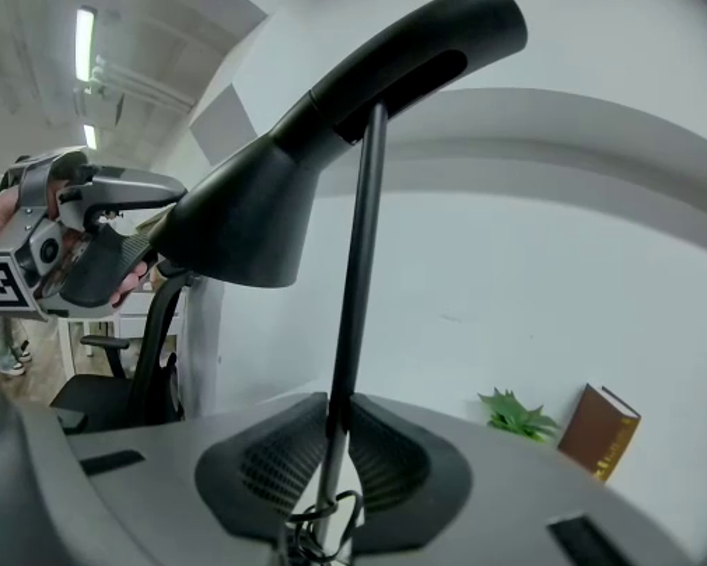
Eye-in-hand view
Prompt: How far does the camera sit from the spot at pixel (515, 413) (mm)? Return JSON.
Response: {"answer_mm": 311}

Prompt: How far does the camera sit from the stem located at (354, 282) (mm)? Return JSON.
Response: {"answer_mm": 100}

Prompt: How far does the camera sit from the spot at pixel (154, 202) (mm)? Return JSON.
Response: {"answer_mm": 117}

